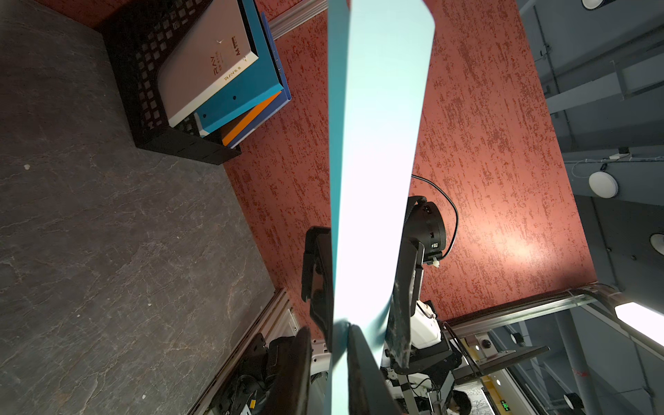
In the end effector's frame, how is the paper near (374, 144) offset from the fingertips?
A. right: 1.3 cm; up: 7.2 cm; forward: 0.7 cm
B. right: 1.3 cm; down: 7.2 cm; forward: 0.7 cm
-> A.
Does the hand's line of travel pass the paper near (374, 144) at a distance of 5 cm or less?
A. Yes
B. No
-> B.
